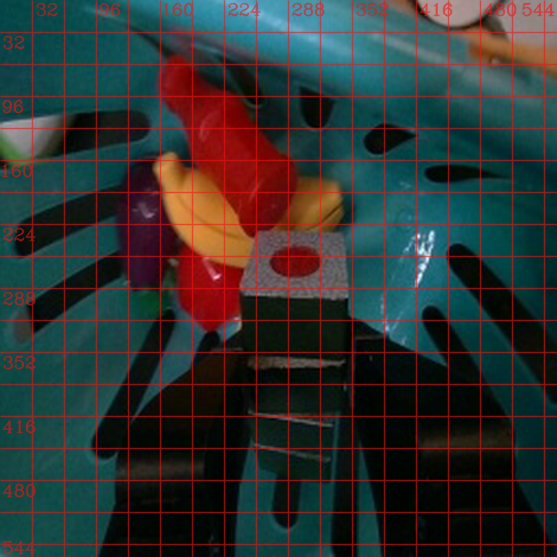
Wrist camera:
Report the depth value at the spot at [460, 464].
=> Somewhere near 7.1 cm.
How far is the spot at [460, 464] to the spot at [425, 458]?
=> Roughly 0.8 cm.
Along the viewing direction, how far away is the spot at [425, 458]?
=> It's roughly 7.1 cm from the lens.
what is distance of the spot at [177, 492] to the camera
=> 6.9 cm from the camera.
